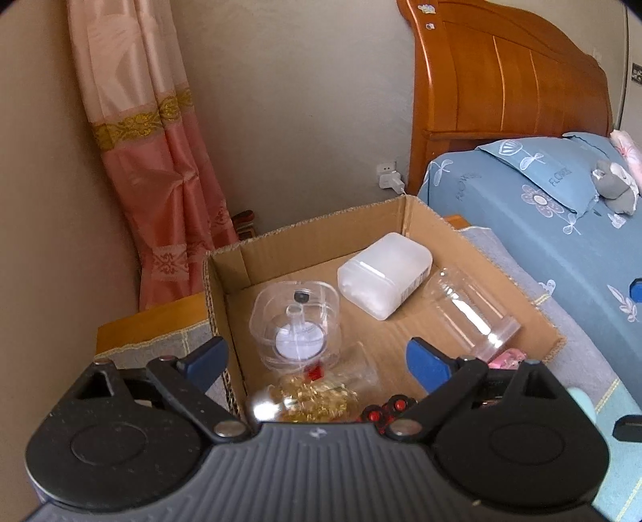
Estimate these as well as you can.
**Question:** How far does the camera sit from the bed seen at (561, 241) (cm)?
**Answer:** approx. 54.7cm

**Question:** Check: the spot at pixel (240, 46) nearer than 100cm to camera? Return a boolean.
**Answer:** true

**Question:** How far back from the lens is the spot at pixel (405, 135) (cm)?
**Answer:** approx. 102.1cm

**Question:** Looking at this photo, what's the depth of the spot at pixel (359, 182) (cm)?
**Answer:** approx. 110.3cm

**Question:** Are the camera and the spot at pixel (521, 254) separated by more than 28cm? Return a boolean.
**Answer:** true

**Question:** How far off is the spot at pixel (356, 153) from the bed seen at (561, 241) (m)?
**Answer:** approx. 0.747m

